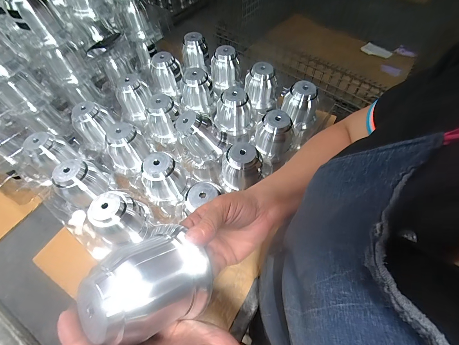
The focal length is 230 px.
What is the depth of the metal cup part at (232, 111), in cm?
50.8
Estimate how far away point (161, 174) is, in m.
0.389
